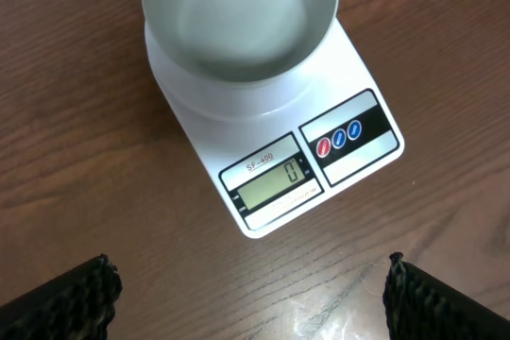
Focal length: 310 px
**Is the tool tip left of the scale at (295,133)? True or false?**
true

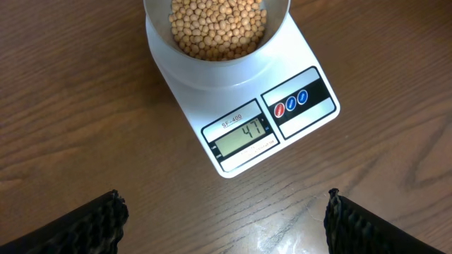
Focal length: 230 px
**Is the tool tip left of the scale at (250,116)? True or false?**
true

